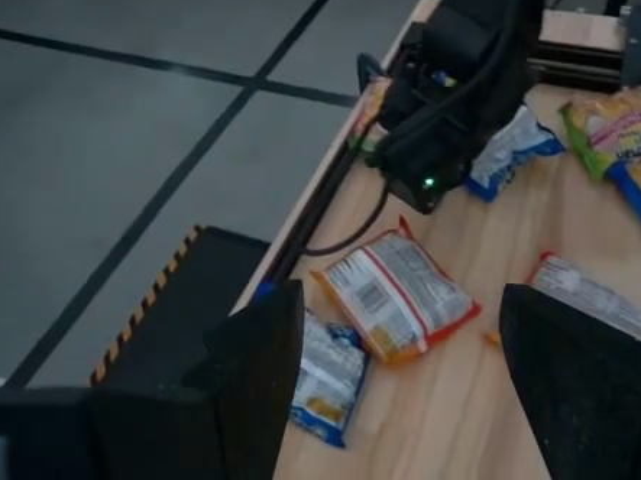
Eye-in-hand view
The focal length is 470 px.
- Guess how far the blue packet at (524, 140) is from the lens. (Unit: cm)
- It's roughly 55.3 cm from the lens.
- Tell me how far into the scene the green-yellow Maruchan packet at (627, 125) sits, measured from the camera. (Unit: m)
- The depth is 0.555 m.
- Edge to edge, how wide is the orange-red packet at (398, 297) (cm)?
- My estimate is 10.3 cm.
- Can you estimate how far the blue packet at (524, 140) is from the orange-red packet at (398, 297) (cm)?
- Roughly 25.3 cm in a straight line.
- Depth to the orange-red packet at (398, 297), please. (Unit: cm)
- Looks like 44.6 cm.
